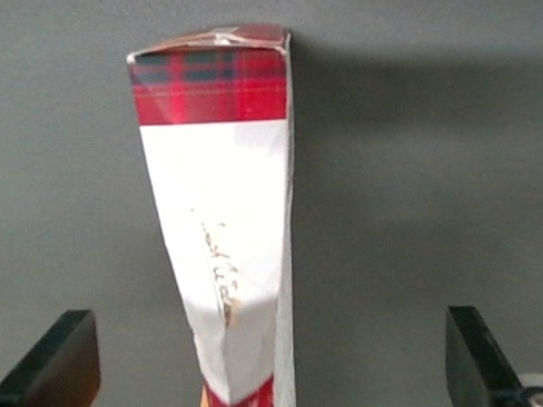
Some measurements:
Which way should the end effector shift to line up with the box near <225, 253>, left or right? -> Left.
